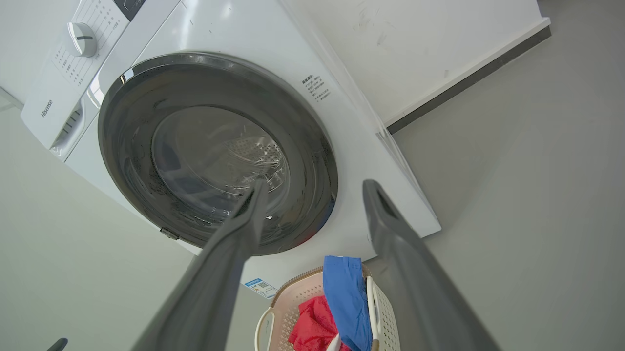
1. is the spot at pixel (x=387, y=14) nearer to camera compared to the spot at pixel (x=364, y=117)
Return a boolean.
false
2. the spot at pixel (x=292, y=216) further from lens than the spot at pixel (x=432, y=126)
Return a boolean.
false
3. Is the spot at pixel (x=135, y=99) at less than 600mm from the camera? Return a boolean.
true
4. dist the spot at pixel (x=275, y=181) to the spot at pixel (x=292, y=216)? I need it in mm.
90
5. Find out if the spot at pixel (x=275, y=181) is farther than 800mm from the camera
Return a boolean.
false
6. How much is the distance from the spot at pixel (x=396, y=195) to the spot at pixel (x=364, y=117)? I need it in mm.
196
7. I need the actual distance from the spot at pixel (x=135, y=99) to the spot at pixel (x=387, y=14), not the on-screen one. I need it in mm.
824
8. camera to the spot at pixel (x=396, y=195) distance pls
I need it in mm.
528
